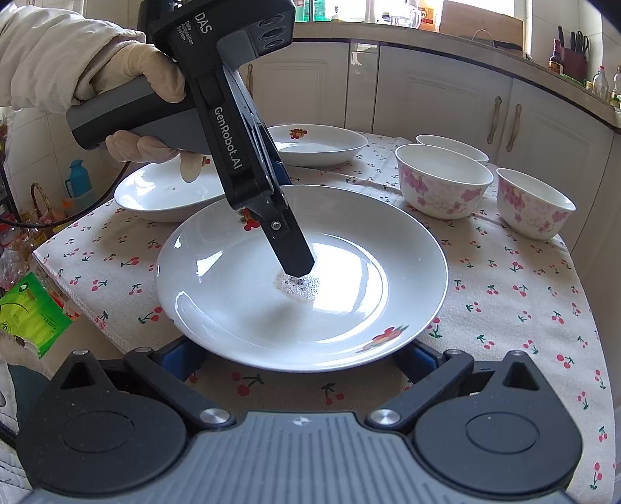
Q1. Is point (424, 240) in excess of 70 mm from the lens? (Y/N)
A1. Y

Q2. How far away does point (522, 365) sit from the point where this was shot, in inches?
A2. about 2.7 in

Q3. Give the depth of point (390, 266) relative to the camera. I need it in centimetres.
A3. about 17.4 cm

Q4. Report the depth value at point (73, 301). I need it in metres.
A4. about 0.178 m

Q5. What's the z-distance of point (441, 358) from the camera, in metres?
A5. about 0.090 m

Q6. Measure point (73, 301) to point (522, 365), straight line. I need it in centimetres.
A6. about 27.6 cm

